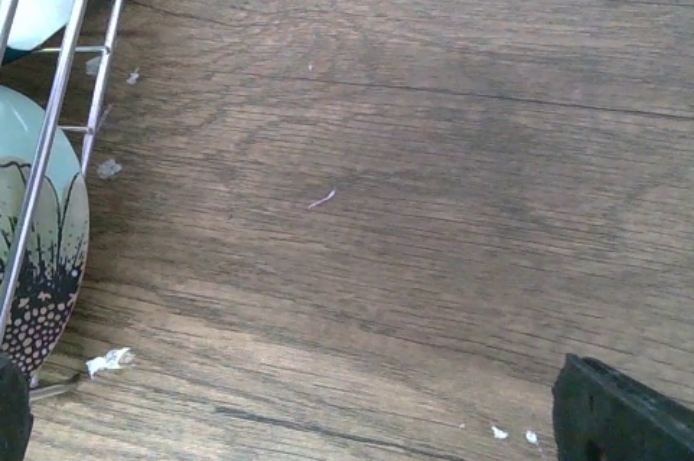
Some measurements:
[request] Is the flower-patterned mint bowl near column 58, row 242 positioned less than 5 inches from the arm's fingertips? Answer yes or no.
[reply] Yes.
